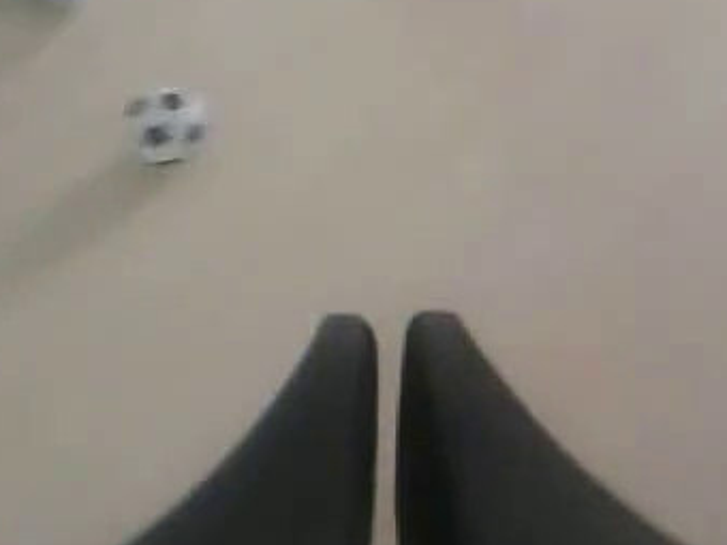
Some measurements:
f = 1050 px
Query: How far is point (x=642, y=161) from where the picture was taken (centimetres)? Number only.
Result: 48.9
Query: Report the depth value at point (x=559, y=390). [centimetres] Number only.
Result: 42.5
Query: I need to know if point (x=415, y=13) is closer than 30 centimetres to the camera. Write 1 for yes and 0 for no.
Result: 0
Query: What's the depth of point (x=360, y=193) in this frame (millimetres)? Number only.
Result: 487
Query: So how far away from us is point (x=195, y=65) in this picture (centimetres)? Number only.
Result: 54.3
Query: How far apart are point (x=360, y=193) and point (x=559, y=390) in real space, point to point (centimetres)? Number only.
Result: 13.1
